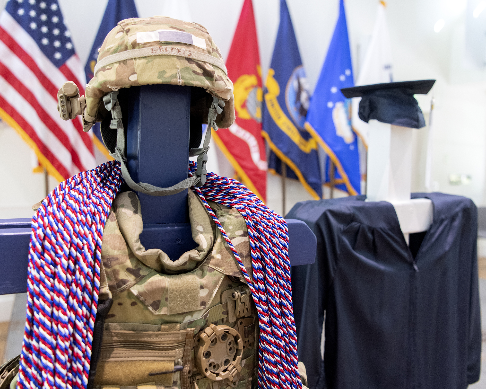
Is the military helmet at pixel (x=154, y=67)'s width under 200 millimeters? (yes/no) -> no
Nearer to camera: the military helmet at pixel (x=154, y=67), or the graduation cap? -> military helmet
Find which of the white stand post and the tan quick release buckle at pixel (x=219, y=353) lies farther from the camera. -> white stand post
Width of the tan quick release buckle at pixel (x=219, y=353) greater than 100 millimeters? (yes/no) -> no
